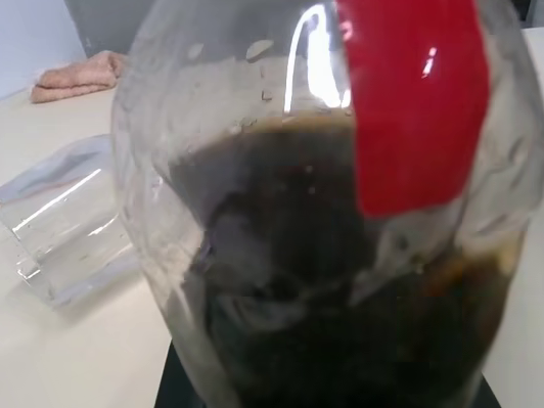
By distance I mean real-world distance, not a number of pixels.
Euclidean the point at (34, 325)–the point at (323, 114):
17.5 cm
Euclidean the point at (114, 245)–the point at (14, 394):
8.5 cm
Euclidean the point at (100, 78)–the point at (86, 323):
48.2 cm
